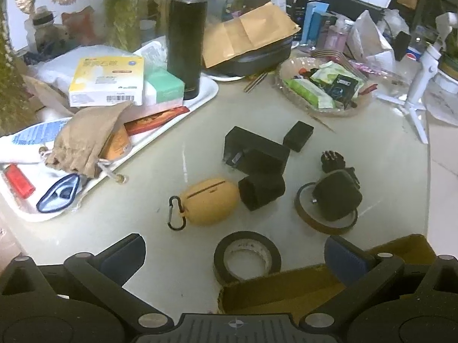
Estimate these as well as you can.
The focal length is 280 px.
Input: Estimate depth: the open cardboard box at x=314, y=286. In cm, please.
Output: Maybe 26.5 cm.
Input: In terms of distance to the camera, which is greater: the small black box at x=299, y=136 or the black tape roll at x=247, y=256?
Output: The small black box, it's more distant.
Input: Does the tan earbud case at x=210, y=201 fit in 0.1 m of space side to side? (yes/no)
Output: yes
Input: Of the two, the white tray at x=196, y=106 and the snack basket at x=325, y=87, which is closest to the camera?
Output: It looks like the white tray is nearer.
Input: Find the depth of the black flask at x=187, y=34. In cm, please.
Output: 43.0 cm.
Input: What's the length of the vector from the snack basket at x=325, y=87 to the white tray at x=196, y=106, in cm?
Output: I'd say 30.2 cm.
